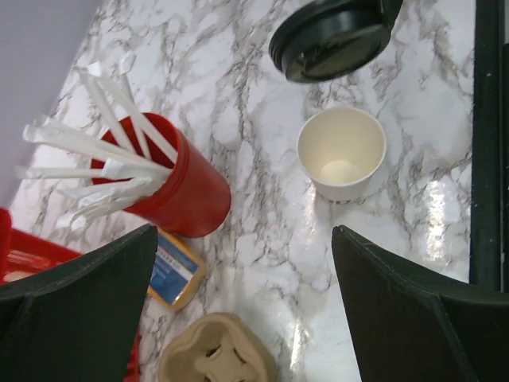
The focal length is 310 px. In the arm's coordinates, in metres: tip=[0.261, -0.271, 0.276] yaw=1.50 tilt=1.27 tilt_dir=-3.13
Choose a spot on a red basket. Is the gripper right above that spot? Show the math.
Red basket: pixel (27, 255)
Where the gripper would land: (309, 286)
Gap right in the picture ≈ -0.211 m
Gap up in the picture ≈ 0.013 m
Picture right, in the arm's axes = (cos(yaw), sin(yaw)) = (cos(1.50), sin(1.50)) = (0.071, 0.997)
Picture up, in the arm's axes = (-sin(yaw), cos(yaw)) = (-0.997, 0.071)
Move = gap right · picture right + gap up · picture up = -0.211 · (0.071, 0.997) + 0.013 · (-0.997, 0.071) = (-0.028, -0.209) m
New position = tip + move = (0.261, -0.271) + (-0.028, -0.209) = (0.233, -0.480) m
Distance to move = √((-0.028)² + (-0.209)²) = 0.211 m
Lined up (within 0.02 m)? 0.211 ≥ 0.02, so no
